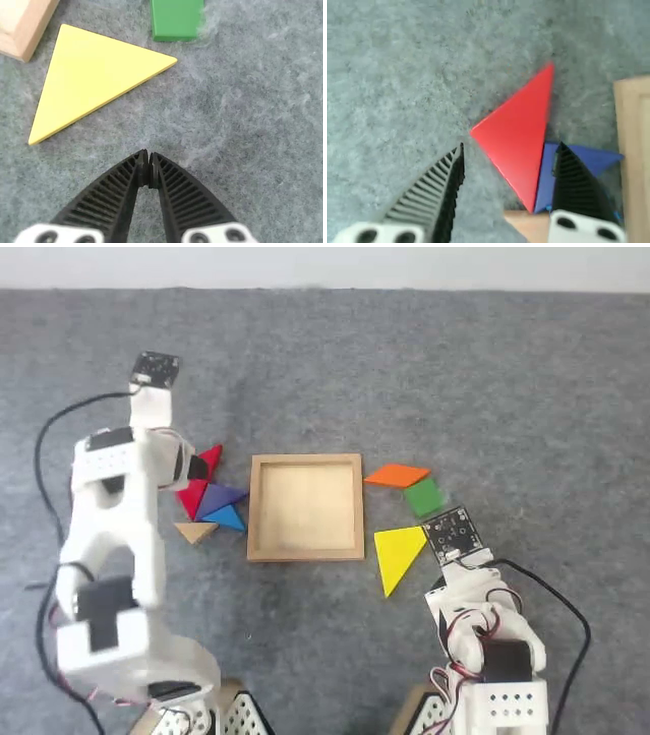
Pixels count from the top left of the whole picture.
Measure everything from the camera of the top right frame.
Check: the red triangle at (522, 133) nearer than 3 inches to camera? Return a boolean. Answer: False
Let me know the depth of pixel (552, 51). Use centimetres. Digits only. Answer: 14.7
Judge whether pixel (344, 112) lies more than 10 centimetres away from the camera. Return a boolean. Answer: True
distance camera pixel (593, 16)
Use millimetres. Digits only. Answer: 142
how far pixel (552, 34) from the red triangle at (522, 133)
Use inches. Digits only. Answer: 2.6
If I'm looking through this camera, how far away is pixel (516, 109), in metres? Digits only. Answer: 0.146
